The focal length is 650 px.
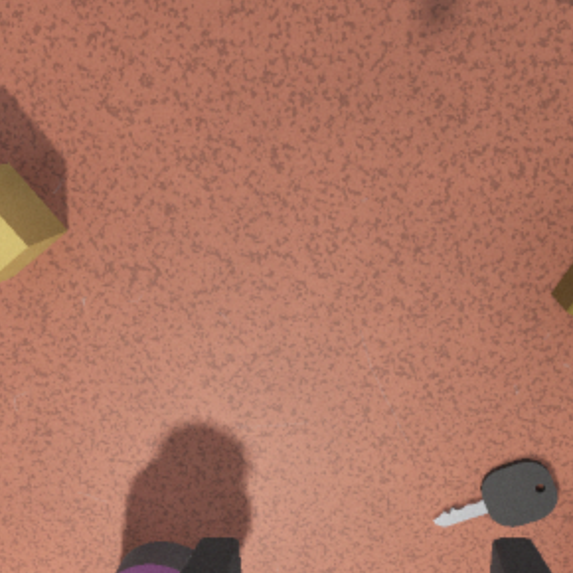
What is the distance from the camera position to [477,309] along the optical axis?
225mm

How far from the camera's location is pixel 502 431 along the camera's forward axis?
236mm

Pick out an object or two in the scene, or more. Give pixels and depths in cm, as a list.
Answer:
- key (508,496): 23.9 cm

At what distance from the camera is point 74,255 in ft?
0.79

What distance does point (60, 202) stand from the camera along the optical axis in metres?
0.24

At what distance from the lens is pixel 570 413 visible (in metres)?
0.23

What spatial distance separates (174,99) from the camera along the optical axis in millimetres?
223

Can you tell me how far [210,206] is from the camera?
0.23 metres

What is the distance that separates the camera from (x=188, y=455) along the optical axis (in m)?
0.26
